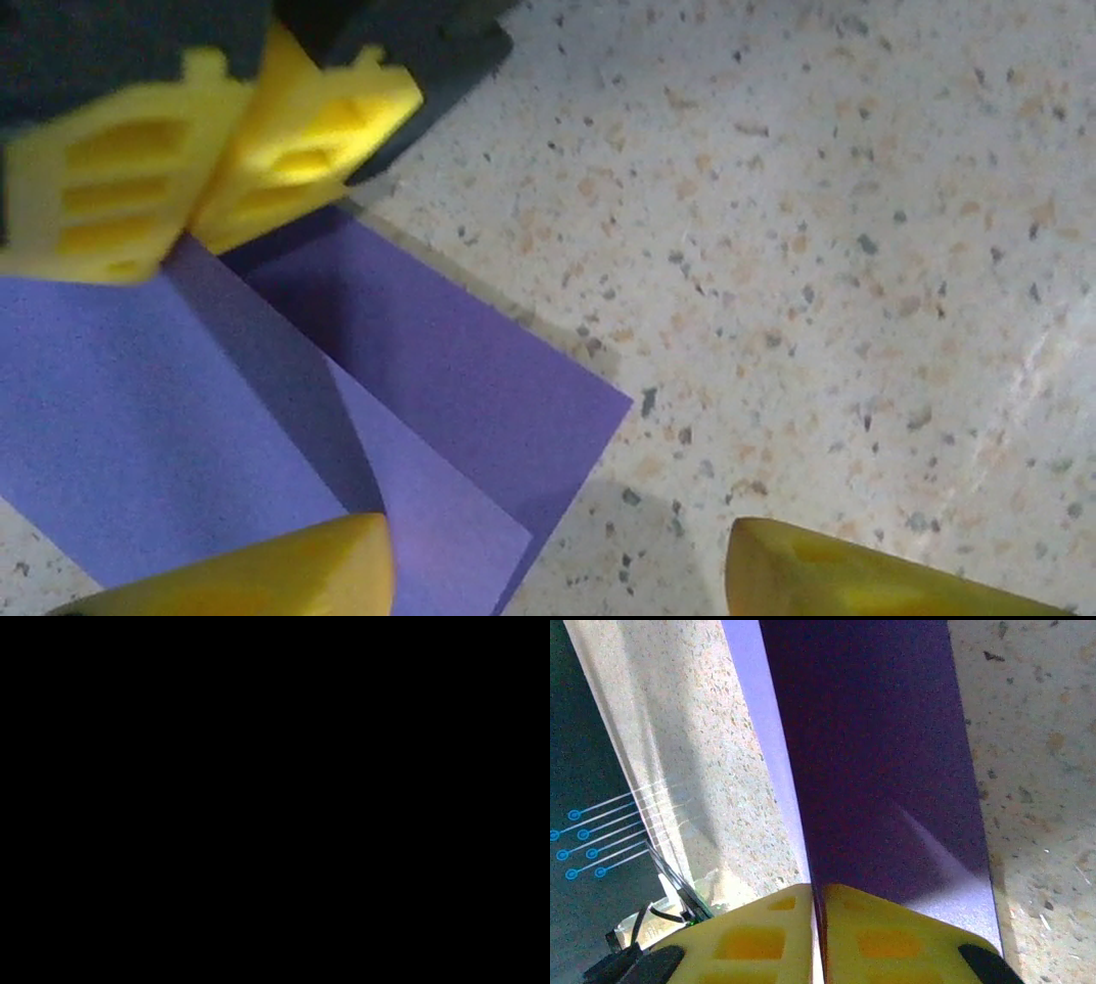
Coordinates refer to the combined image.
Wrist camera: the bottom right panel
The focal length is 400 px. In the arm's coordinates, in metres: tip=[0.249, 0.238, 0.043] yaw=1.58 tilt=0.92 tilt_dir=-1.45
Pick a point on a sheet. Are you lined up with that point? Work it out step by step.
Sheet: pixel (863, 710)
Going straight down, the gripper lands at: (899, 851)
Error right in the image ≈ -0.016 m
Error up in the image ≈ 0.037 m
Image right, in the arm's axes = (cos(yaw), sin(yaw)) = (cos(1.58), sin(1.58)) = (-0.009, 1.000)
Image up, in the arm's axes = (-sin(yaw), cos(yaw)) = (-1.000, -0.009)
Move = error right × image right + error up × image up = -0.016 × (-0.009, 1.000) + 0.037 × (-1.000, -0.009) = (-0.037, -0.016) m
Goal = tip + move = (0.249, 0.238) + (-0.037, -0.016) = (0.212, 0.222) m
Distance to move = √((-0.037)² + (-0.016)²) = 0.040 m
Lined up (within 0.02 m)? 0.040 ≥ 0.02, so no
